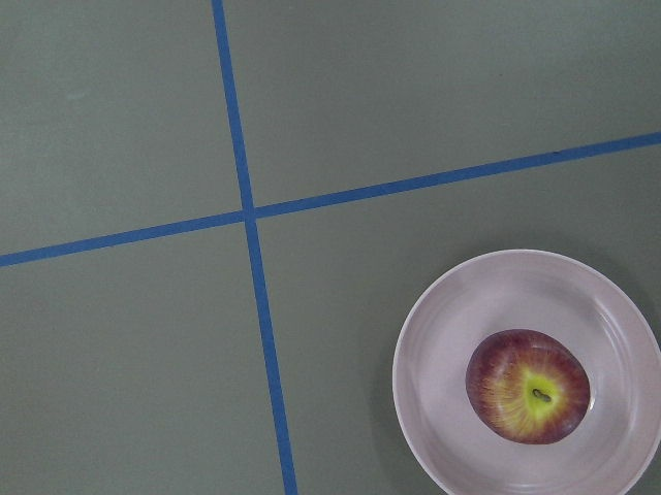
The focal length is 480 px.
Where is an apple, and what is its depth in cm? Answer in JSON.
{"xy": [527, 384], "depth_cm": 31.7}
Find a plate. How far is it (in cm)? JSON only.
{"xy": [540, 291], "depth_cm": 38.4}
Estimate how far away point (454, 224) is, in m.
0.405
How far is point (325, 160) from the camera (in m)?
0.422
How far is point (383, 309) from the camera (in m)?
0.398
